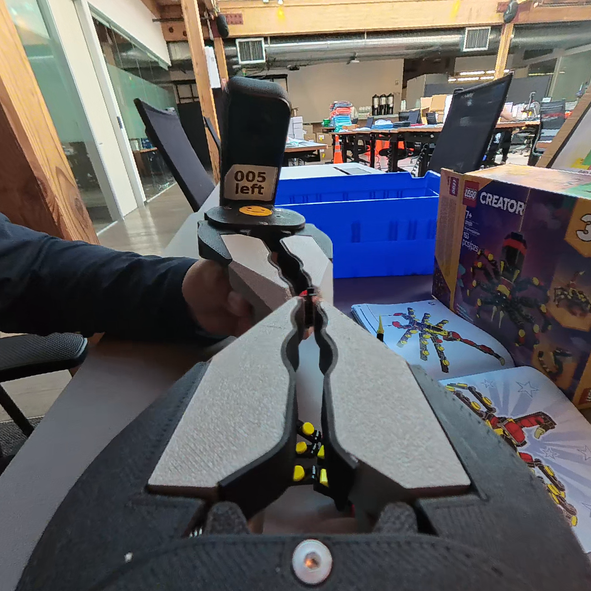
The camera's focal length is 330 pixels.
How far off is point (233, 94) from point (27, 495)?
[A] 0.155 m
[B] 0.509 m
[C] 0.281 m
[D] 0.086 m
C
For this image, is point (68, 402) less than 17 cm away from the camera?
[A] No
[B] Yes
A
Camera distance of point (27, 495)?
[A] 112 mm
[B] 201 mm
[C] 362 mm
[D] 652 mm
B
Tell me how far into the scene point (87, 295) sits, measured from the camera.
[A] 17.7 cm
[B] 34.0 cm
B
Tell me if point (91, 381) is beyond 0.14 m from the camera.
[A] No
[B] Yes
B
